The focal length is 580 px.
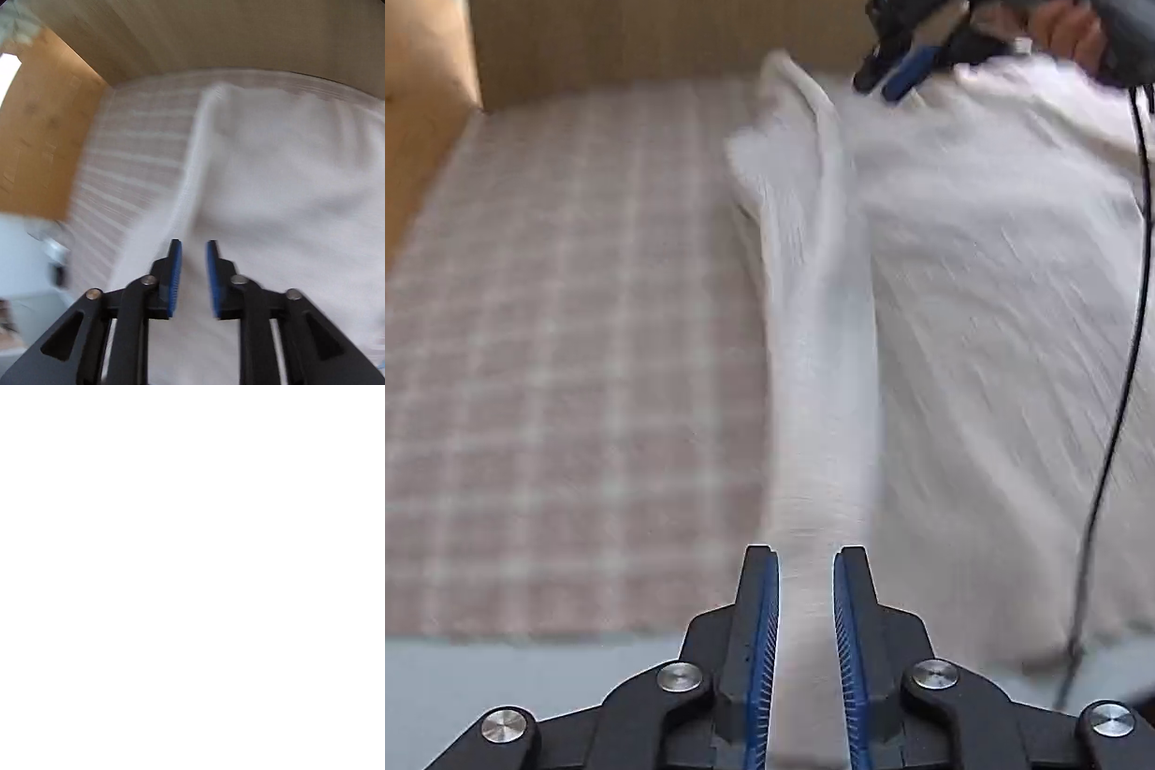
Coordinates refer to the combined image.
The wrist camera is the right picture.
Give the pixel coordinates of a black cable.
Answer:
(1128, 374)

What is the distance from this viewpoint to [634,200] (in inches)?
15.50

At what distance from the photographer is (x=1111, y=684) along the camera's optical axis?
0.202 m

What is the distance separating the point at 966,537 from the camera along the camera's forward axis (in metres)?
0.246

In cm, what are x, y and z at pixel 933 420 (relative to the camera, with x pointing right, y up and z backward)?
(8.3, -1.8, -28.4)

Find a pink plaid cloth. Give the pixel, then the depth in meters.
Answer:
(552, 387), 0.295 meters

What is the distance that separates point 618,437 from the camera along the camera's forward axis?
27.8 cm

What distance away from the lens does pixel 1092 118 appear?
0.526 meters

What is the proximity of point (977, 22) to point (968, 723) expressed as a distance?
330 mm

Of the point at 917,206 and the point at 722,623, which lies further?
the point at 917,206

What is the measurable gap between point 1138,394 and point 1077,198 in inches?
8.26

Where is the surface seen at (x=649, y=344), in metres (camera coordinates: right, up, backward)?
(-0.066, 0.022, -0.312)

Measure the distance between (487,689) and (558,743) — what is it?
186 mm

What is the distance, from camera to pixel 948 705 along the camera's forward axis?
0.067 metres

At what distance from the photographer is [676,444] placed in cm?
27.6

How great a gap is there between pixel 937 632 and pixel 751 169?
30.8 cm

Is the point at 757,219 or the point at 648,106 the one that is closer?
the point at 757,219

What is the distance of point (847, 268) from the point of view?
32.3cm

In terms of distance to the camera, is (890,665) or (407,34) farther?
(407,34)

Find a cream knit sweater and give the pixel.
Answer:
(1047, 359)
